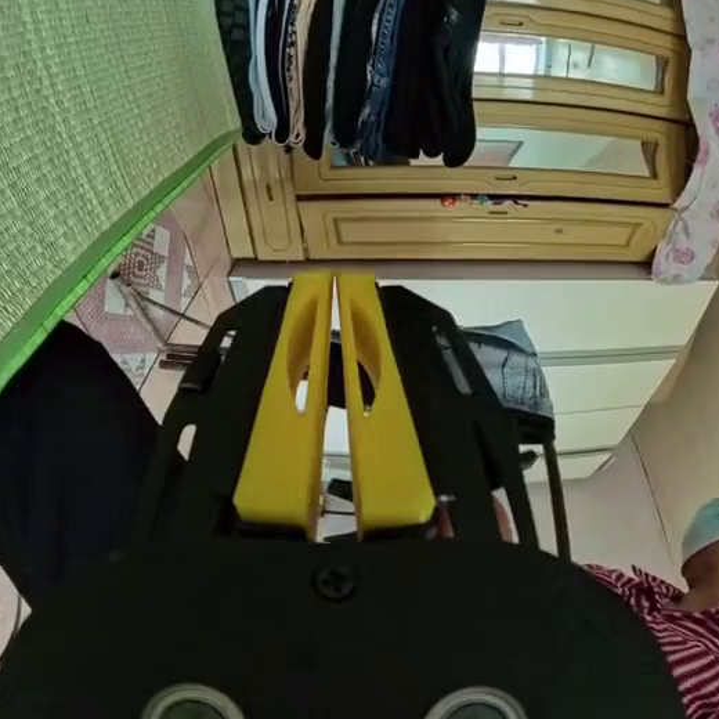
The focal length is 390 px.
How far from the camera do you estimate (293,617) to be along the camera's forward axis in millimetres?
49

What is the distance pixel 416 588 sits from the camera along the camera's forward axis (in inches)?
2.06

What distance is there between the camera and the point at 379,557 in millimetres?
55

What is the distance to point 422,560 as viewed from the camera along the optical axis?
55 mm

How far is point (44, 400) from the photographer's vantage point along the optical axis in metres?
0.252

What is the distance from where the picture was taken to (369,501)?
6.9 cm

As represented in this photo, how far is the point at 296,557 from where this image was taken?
55 mm

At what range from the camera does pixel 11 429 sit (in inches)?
8.49

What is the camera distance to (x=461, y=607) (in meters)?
0.050
